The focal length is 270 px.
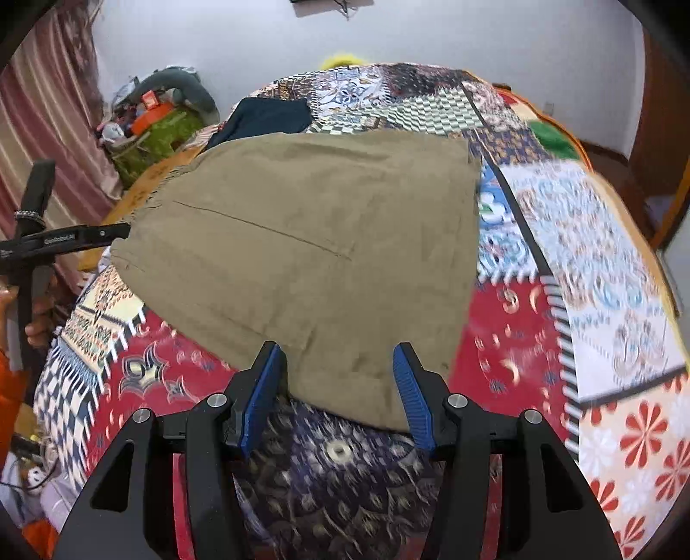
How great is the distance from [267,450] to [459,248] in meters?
0.17

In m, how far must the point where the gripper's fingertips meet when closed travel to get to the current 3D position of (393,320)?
0.03

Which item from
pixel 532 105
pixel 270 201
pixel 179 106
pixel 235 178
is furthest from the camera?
pixel 179 106

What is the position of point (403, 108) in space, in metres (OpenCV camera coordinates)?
(0.138, -0.371, 0.458)

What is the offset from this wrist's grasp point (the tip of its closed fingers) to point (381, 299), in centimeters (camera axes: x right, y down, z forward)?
(2.3, -2.9, 1.2)

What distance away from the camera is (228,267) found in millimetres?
146

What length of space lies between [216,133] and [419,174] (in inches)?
23.88

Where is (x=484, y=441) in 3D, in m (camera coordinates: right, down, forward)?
(0.040, 0.043, 0.056)

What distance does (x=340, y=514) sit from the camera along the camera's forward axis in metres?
0.07

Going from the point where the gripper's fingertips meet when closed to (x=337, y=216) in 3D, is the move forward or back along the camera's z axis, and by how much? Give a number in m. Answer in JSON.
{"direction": "forward", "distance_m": 0.047}

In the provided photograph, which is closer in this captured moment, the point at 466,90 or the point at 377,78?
the point at 466,90

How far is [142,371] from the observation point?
102 millimetres

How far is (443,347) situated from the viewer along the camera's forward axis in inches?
5.18

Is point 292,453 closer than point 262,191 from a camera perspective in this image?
Yes

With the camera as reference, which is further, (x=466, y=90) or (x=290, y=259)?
(x=466, y=90)

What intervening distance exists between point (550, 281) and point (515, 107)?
16.50 inches

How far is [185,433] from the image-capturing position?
0.06m

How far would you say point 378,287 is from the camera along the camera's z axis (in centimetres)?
14.6

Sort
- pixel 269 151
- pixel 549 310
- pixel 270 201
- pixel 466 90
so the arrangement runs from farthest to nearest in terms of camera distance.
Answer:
pixel 466 90
pixel 269 151
pixel 270 201
pixel 549 310

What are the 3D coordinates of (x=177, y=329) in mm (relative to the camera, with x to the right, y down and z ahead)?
(-84, 23, 120)

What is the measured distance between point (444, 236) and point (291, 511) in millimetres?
185

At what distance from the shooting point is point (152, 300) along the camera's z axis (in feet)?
0.43

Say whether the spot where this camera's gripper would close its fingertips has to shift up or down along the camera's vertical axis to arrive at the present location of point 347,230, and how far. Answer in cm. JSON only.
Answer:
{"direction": "up", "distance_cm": 7.2}

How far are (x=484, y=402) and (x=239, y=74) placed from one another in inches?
72.35

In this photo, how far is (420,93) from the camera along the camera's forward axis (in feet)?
1.58

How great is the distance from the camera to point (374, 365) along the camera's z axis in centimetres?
11.8

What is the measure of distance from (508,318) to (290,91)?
791 millimetres
